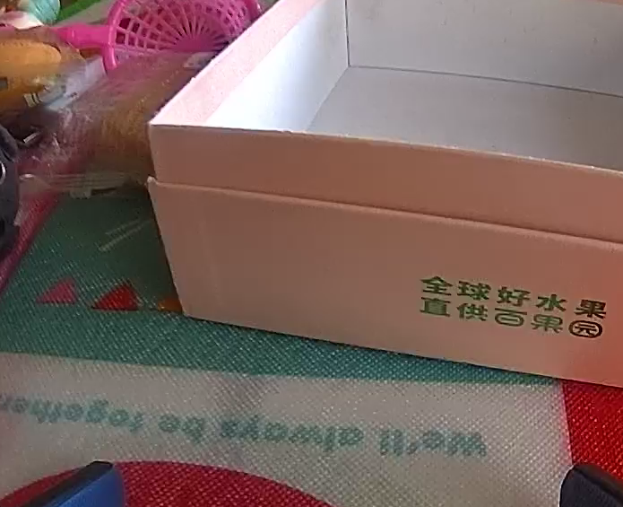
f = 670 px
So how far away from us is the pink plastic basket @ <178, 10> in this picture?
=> Looks like 32.9 centimeters.
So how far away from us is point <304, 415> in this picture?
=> Looks like 17.6 centimeters.
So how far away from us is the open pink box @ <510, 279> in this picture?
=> Looks like 15.9 centimeters.
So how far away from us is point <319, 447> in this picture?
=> Looks like 16.7 centimeters.
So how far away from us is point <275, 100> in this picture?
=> Looks like 25.1 centimeters.
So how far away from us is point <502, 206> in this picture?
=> Looks like 14.9 centimeters.
